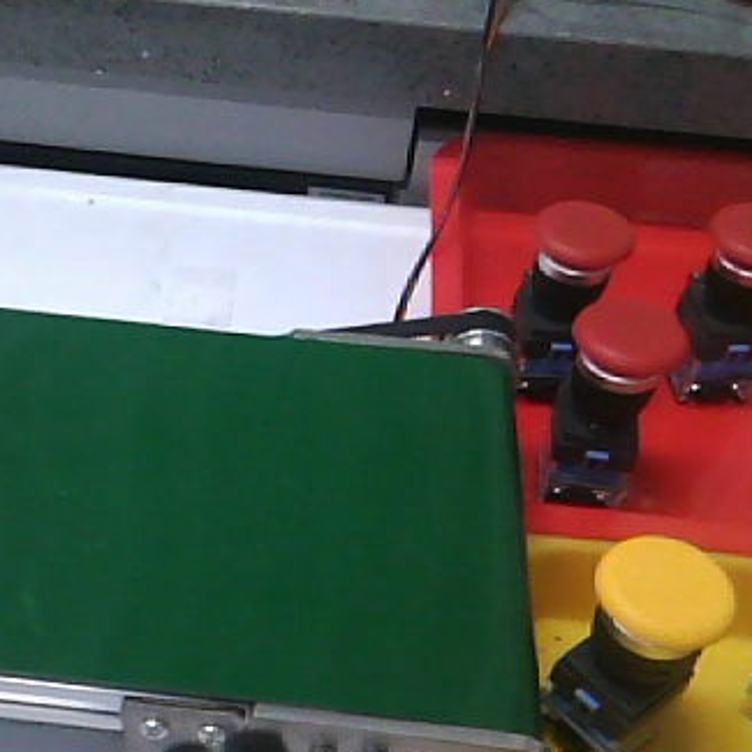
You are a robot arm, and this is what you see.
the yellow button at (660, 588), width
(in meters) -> 0.036
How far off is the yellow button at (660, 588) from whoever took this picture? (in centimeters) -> 31.5
